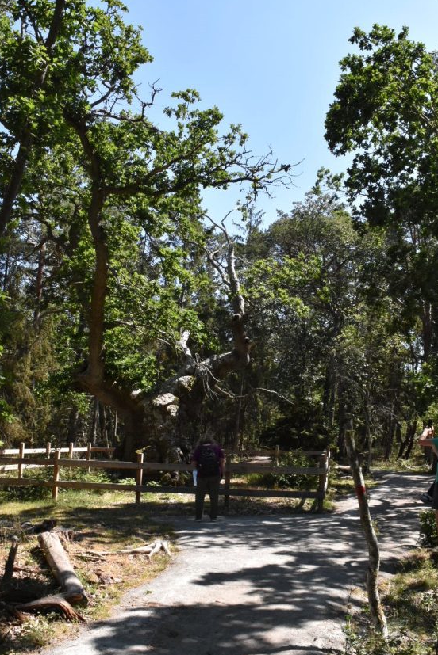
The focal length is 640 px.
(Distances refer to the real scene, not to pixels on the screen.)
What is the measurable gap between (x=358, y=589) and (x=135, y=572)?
9.60ft

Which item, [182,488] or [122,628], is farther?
[182,488]

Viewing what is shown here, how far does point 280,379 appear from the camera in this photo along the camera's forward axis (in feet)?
87.3

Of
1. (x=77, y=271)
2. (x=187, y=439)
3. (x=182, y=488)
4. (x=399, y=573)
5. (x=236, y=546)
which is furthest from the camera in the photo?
(x=187, y=439)

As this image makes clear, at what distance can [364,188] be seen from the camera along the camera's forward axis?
52.5 ft

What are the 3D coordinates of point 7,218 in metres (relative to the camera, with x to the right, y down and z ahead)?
(-3.03, -1.57, 9.19)

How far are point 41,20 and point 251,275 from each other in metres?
12.1

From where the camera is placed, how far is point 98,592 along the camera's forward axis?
293 inches

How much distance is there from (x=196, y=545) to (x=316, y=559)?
211 centimetres

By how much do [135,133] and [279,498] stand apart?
10591 mm

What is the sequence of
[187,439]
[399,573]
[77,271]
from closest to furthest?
[399,573] → [77,271] → [187,439]

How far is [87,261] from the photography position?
19.3 m

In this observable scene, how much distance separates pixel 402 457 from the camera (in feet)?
146

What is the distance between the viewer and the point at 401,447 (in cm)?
4623

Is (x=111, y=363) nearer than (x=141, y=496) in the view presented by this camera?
No

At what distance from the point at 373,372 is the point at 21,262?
75.6 ft

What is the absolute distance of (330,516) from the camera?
1444cm

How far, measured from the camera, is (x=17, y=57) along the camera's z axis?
391 inches

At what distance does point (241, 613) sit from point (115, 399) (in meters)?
15.9

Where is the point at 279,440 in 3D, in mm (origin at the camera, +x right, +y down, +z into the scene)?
(2553, 4769, 26747)

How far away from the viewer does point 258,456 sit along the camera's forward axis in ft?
84.4

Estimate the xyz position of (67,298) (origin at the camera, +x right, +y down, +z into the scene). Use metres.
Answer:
(-5.07, -0.96, 21.46)

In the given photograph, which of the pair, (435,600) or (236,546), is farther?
(236,546)
